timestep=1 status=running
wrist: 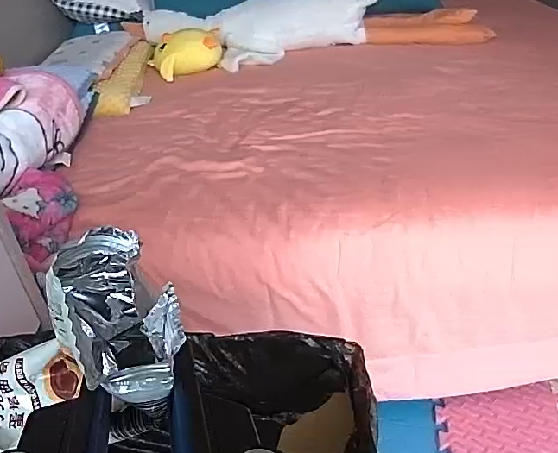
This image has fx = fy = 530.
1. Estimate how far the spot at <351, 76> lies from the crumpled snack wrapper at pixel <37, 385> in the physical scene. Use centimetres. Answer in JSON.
{"estimate_cm": 129.7}
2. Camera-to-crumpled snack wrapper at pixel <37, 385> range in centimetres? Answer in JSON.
{"estimate_cm": 16.1}
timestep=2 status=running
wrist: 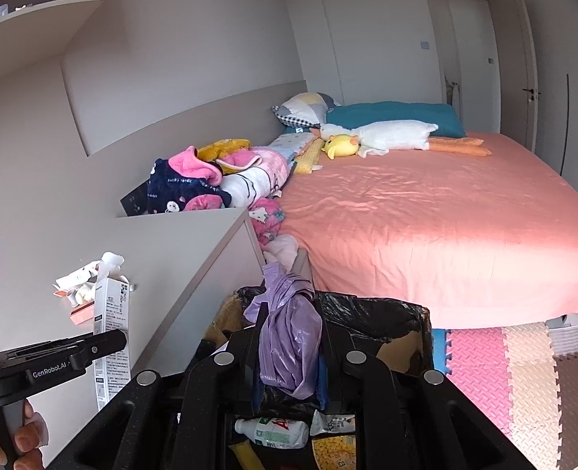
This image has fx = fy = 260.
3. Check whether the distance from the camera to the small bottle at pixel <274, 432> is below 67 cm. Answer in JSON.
{"estimate": true}
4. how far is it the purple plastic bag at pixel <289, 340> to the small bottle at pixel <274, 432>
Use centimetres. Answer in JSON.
{"estimate_cm": 40.3}
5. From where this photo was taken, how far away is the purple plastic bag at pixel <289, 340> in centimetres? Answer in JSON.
{"estimate_cm": 9.4}
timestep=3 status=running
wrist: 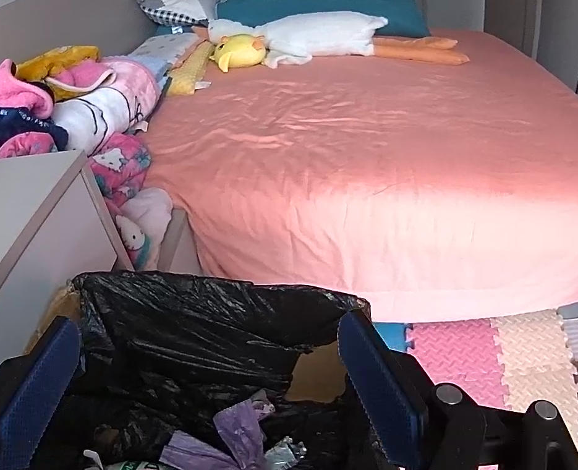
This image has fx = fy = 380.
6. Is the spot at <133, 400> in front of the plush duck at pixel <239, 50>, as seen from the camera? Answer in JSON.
{"estimate": true}
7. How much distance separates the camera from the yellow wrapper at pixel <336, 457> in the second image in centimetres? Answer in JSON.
{"estimate_cm": 29.3}
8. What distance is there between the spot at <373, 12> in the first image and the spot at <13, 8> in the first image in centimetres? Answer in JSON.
{"estimate_cm": 116.2}
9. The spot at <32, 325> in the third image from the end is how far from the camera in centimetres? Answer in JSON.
{"estimate_cm": 52.2}
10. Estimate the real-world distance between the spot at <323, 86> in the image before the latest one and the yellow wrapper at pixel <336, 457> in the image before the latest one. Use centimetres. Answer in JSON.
{"estimate_cm": 305.0}
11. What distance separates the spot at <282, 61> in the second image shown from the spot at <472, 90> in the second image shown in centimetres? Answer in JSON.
{"estimate_cm": 297.8}
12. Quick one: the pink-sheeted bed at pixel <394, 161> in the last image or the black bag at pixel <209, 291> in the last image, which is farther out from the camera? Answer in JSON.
{"estimate": "pink-sheeted bed"}
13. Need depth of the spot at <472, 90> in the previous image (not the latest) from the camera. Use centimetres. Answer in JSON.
{"estimate_cm": 266.4}
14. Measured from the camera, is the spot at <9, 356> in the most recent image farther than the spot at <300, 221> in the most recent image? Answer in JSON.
{"estimate": false}
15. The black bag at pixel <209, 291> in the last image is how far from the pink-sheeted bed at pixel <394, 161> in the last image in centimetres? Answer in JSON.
{"estimate_cm": 64.8}
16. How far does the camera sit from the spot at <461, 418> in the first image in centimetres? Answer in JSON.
{"estimate_cm": 102.4}
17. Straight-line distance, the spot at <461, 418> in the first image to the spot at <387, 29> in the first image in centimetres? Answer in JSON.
{"estimate_cm": 111.1}
